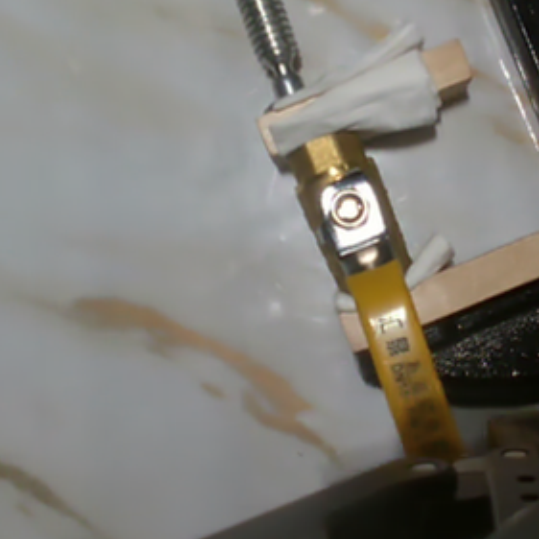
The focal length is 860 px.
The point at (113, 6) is 0.0 centimeters above the table.
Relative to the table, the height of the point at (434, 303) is 2.8 centimeters.
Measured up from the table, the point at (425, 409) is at 6.6 centimeters.
